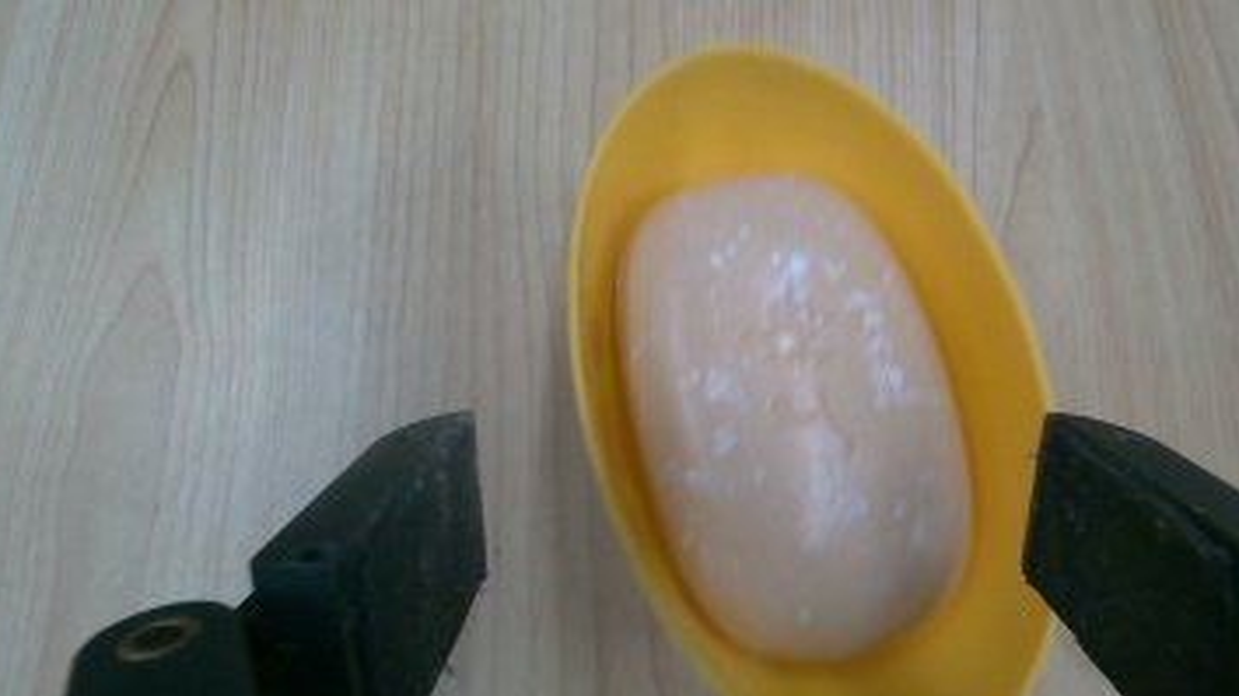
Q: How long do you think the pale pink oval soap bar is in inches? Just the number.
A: 3.4
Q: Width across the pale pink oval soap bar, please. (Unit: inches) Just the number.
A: 2.2
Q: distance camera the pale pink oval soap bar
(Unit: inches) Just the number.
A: 5.0
